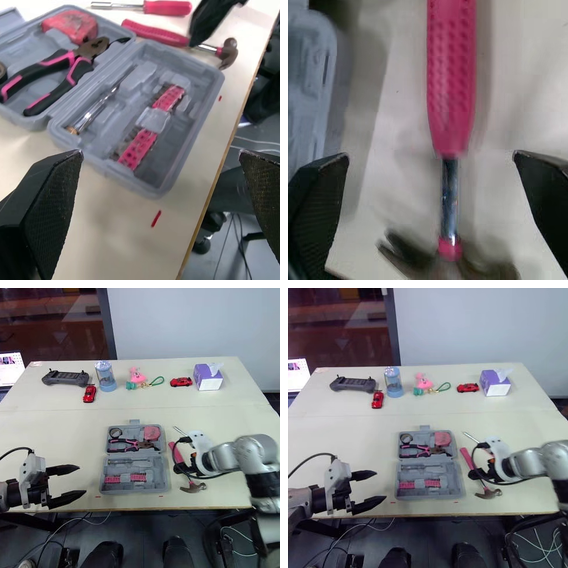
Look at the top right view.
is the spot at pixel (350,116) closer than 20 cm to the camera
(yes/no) Yes
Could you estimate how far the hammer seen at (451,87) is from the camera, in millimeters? 98 mm
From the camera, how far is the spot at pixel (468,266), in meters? 0.122 m
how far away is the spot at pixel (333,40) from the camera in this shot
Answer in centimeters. 10.0 cm
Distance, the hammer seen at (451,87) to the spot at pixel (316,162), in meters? 0.061 m
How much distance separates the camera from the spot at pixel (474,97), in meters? 0.103 m
